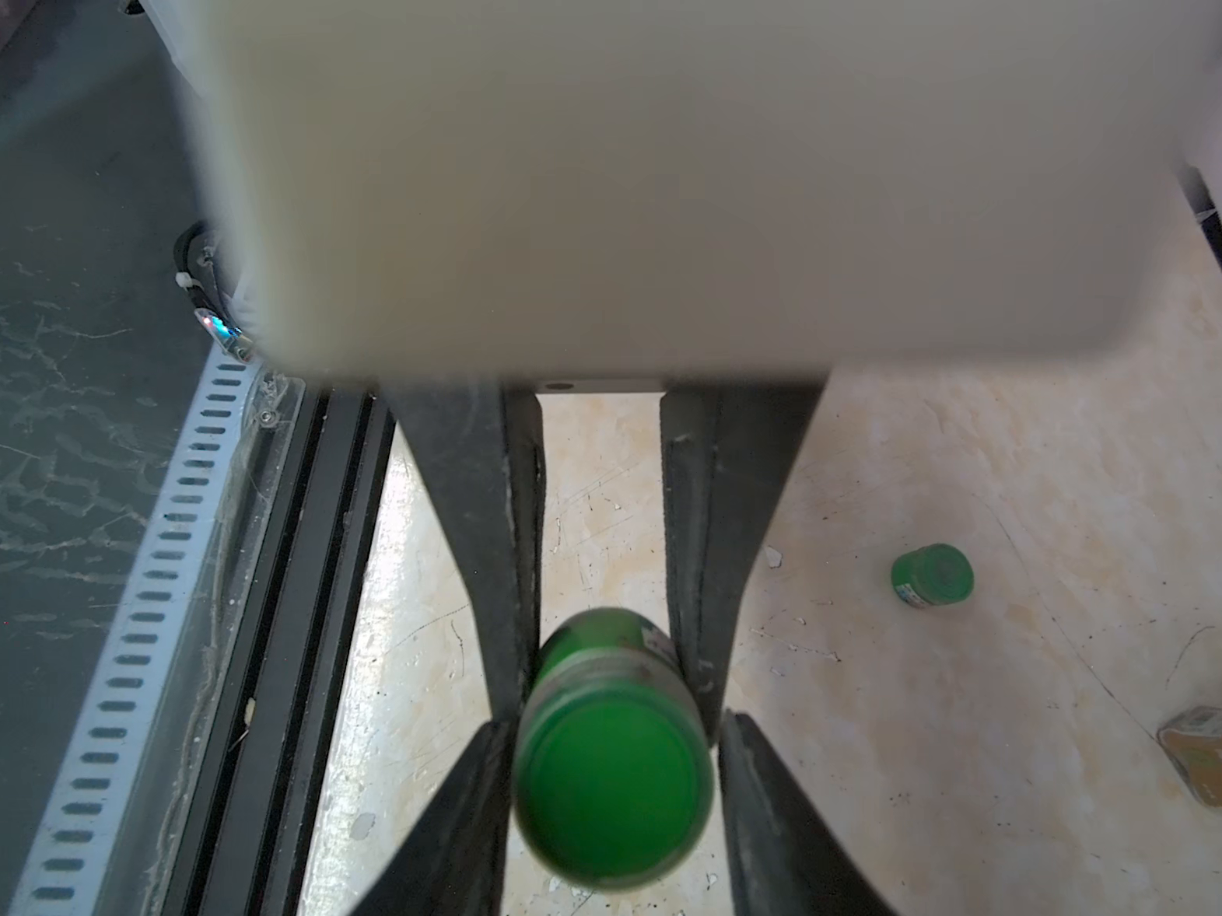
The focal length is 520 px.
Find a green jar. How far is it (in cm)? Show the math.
Position in the image: (611, 772)
Edges: (513, 768), (702, 730)
Size in pixels = sqrt((702 - 513)^2 + (768 - 730)^2) = 193 px
True size ≈ 3.1 cm
Distance = focal length * true size / size in pixels = 520 * 3.1 / 193 = 8.4 cm
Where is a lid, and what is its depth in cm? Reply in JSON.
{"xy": [943, 571], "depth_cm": 31.8}
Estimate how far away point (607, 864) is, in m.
0.084
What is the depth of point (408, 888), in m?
0.061
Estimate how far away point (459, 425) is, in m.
0.082
